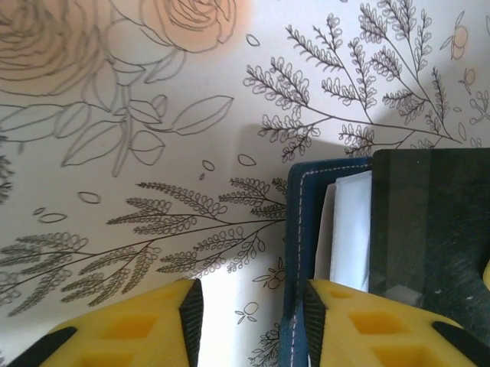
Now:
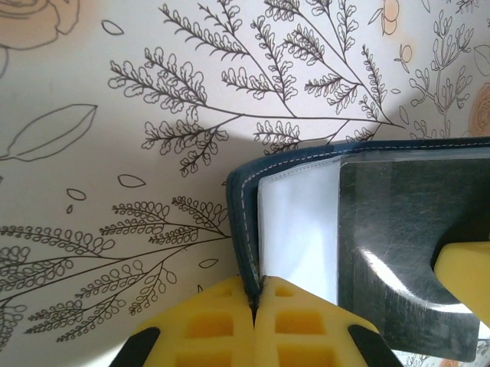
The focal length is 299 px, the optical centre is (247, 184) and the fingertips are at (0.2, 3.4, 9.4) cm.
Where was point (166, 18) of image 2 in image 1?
[289, 35]
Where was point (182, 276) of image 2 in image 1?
[269, 246]
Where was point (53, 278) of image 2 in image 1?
[181, 230]
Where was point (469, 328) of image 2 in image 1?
out of view
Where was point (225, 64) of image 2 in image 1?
[325, 74]
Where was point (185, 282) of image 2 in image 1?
[271, 252]
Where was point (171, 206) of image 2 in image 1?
[271, 185]
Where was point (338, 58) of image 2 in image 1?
[412, 76]
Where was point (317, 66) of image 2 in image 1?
[394, 82]
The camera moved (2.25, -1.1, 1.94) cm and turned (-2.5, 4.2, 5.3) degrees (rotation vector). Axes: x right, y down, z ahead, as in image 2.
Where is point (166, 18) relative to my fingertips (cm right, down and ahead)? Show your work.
Same point in image 1: (289, 35)
Lens distortion: small
Without the rotation = (289, 35) rotated by (2.5, -4.2, -5.3) degrees = (253, 17)
Disparity in x = 253 - 166 = 87 px
Pixels from centre = 253 - 247 = 6 px
Depth = (focal length * move right - pixels from centre * move ahead) / disparity = (299 * 2.25 - 6 * 1.94) / 87 = (672.75 - 11.64) / 87 = 661.11 / 87 = 7.6 cm
Right of the camera = (x - centre x) * depth / focal length = (166 - 247) * 7.6 / 299 = -2.1 cm
Down from the camera = (y - centre y) * depth / focal length = (18 - 184) * 7.6 / 299 = -4.2 cm
From the fingertips = (right, down, depth) - fingertips = (-2.1, -4.2, 7.6) - (0.2, 3.4, 9.4) = (-2.3, -7.6, -1.8) cm
Between the fingers? no
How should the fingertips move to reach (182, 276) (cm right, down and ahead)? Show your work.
Same point in image 1: (269, 246)
Lens distortion: small
Without the rotation = (269, 246) rotated by (2.5, -4.2, -5.3) degrees = (252, 231)
Disparity in x = 252 - 182 = 70 px
Pixels from centre = 252 - 247 = 5 px
Depth = (focal length * move right - pixels from centre * move ahead) / disparity = (299 * 2.25 - 5 * 1.94) / 70 = (672.75 - 9.7) / 70 = 663.05 / 70 = 9.5 cm
Right of the camera = (x - centre x) * depth / focal length = (182 - 247) * 9.5 / 299 = -2.1 cm
Down from the camera = (y - centre y) * depth / focal length = (276 - 184) * 9.5 / 299 = 2.9 cm
From the fingertips = (right, down, depth) - fingertips = (-2.1, 2.9, 9.5) - (0.2, 3.4, 9.4) = (-2.3, -0.5, 0.1) cm
Between the fingers? maybe
